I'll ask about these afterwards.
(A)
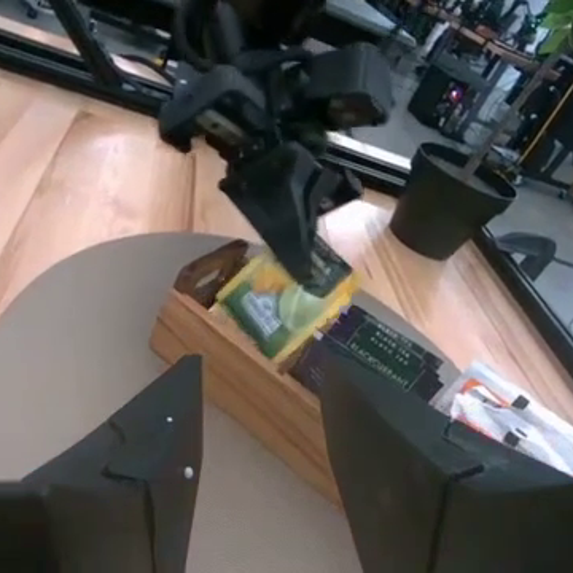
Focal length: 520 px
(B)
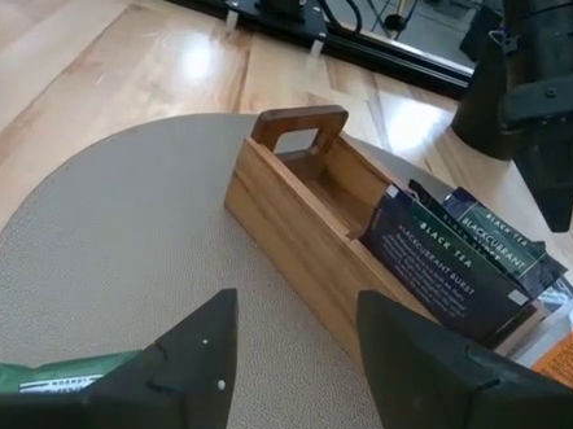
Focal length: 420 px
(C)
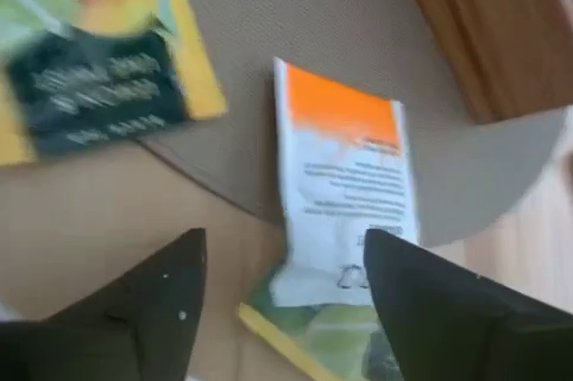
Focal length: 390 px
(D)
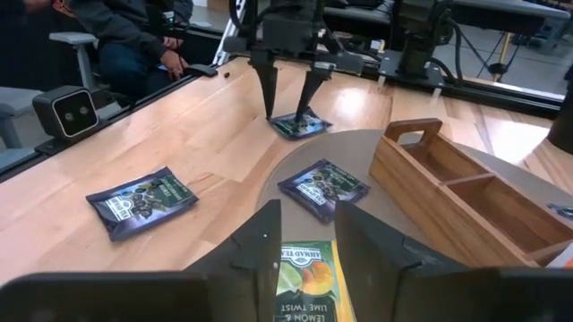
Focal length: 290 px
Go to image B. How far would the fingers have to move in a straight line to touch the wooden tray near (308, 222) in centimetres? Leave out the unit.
10.3
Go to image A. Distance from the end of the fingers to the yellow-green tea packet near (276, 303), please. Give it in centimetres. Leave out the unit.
21.9
